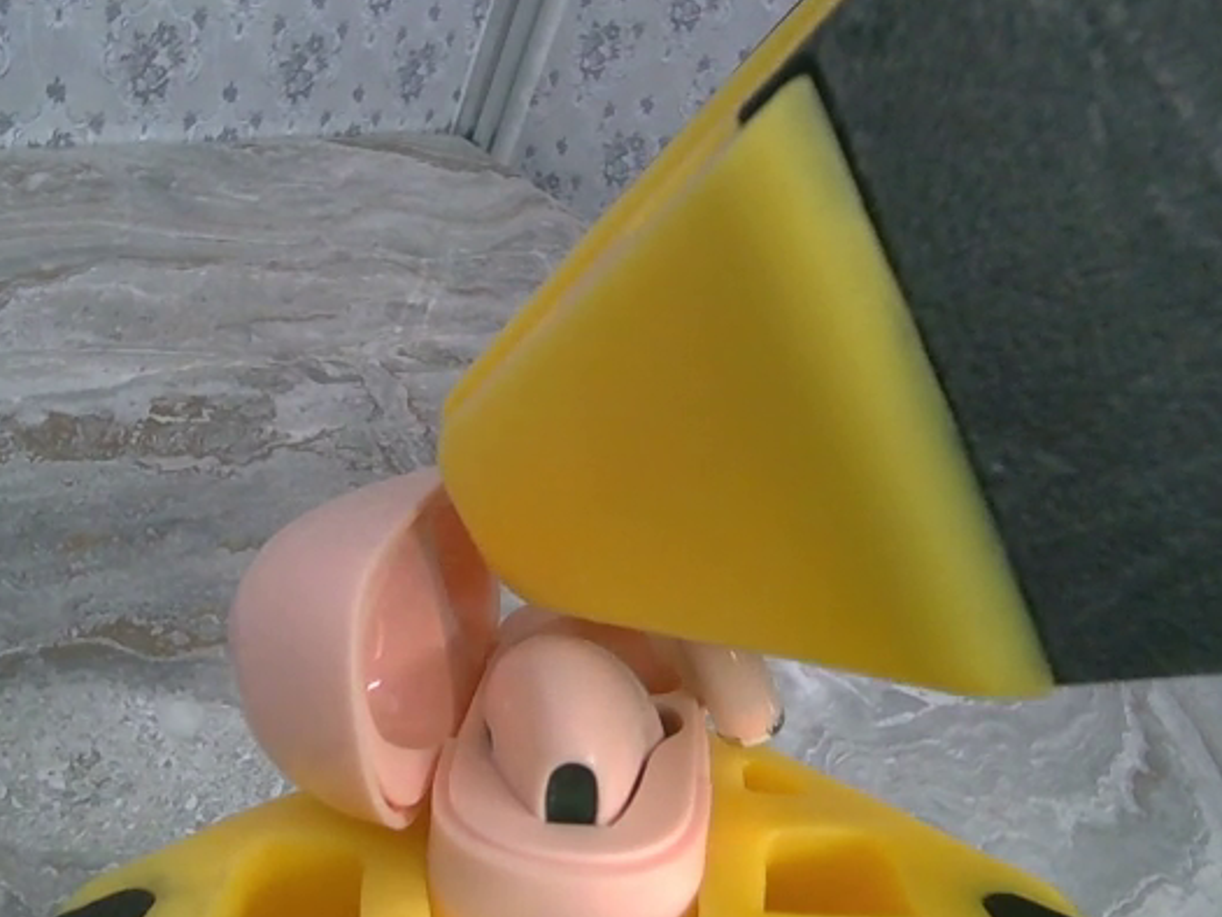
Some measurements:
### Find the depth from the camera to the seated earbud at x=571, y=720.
6.3 centimetres

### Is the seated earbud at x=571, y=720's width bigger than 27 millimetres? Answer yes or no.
No

